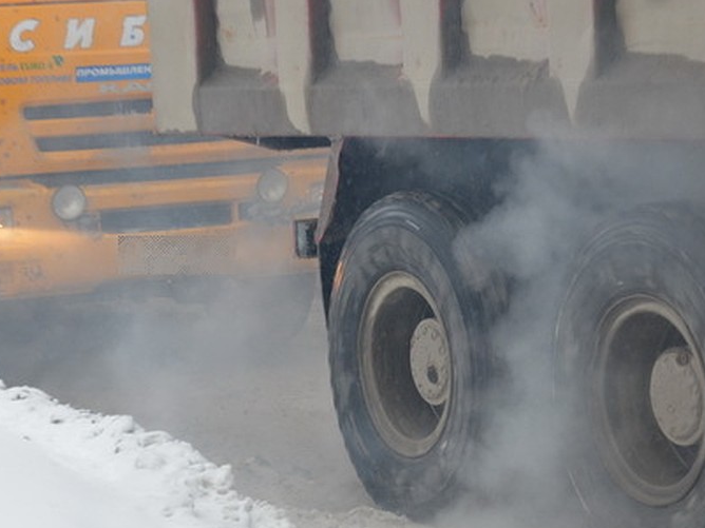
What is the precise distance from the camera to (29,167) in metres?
18.3

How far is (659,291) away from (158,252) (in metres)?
8.34

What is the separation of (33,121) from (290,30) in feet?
18.1

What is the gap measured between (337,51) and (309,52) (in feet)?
0.32

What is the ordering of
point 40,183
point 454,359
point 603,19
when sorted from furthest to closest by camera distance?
point 40,183, point 454,359, point 603,19

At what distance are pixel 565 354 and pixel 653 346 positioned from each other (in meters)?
0.44

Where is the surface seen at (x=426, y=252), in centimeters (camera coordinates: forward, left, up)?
(1243, -22, 3)

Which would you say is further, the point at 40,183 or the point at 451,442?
the point at 40,183

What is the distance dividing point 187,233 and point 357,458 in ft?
17.5

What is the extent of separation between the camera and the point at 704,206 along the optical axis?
10.3 meters

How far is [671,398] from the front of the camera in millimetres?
10518

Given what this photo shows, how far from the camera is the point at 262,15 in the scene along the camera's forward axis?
13.5m

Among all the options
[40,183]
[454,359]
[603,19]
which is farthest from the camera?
[40,183]

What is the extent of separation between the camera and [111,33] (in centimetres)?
1846

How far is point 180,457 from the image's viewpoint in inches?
457

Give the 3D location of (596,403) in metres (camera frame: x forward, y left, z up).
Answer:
(10.97, -0.65, -0.37)

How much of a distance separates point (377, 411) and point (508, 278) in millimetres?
1388

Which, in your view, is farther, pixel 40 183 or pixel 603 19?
pixel 40 183

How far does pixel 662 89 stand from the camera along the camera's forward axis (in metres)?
9.68

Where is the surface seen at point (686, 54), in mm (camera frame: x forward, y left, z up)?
(9613, -780, 490)

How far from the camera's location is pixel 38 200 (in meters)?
18.2

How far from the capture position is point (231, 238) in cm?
1873
